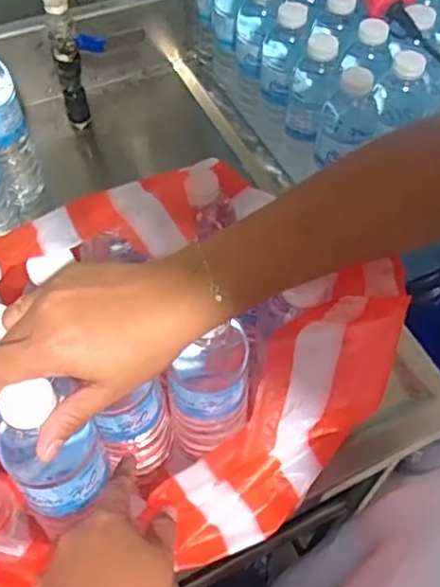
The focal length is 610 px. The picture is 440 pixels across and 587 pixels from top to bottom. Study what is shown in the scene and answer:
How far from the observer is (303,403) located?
0.395 m

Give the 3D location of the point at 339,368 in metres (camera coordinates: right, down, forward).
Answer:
(0.073, 0.046, 0.375)

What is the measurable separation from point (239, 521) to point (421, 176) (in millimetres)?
276

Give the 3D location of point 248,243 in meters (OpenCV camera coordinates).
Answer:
(0.017, -0.029, 0.357)

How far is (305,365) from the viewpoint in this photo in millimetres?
385

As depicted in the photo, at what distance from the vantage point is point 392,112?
68.7cm

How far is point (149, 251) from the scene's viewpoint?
0.410 meters

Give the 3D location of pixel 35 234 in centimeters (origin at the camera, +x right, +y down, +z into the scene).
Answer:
(-12.5, -4.0, 41.7)

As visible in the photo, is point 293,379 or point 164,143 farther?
point 164,143

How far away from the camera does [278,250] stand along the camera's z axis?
1.145 feet

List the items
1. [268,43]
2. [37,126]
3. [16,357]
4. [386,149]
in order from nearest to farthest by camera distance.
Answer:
[16,357] → [386,149] → [268,43] → [37,126]

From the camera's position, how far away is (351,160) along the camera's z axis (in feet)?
1.236

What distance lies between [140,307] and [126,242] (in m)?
0.083

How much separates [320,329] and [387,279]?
61 mm

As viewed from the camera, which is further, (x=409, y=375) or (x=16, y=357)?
(x=409, y=375)

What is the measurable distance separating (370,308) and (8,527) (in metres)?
0.353

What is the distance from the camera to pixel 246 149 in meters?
0.758

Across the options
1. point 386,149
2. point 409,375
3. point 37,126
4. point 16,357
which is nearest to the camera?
point 16,357

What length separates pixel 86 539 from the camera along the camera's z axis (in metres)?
0.362

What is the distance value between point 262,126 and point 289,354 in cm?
44.8

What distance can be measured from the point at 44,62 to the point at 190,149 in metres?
0.216

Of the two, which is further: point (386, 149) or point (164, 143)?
point (164, 143)

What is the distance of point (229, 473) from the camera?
0.422m
